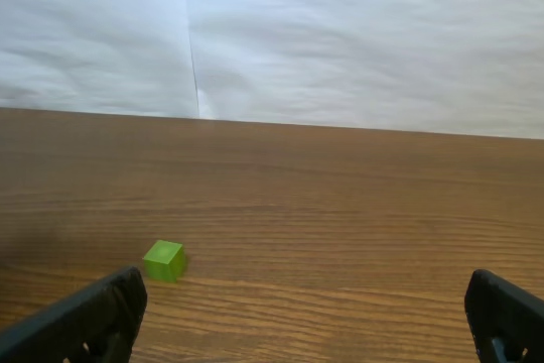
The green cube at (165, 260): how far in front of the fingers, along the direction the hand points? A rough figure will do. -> 0.13 m more.
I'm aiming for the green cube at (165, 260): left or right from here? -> That's left.
